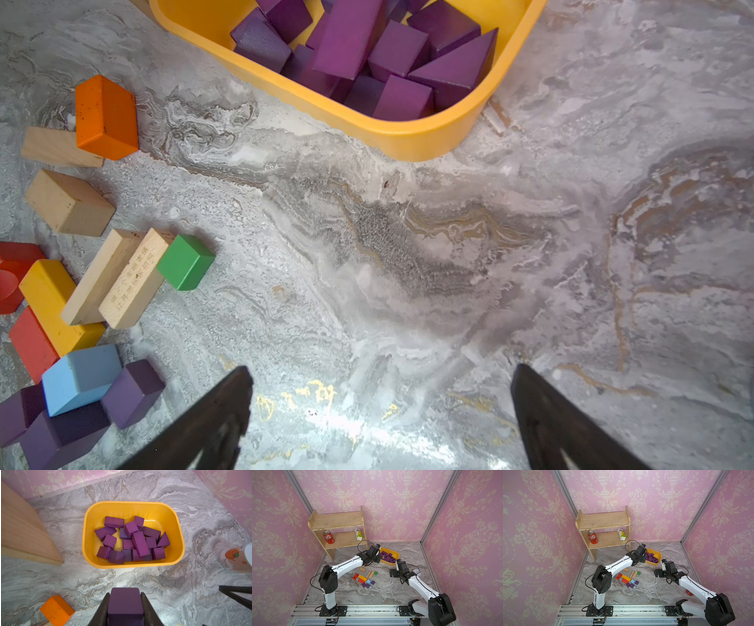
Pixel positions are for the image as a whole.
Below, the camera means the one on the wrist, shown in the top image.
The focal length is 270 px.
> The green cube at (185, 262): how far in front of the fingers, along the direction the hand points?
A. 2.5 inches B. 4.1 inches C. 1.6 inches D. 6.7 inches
B.
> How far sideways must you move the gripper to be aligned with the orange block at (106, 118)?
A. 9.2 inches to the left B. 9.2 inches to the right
A.
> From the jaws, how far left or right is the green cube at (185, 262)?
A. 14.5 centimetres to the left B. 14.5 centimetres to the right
A.
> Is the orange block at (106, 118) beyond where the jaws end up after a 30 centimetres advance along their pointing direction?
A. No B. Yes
A.
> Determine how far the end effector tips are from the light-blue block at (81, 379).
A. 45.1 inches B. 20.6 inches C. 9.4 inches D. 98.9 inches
C.
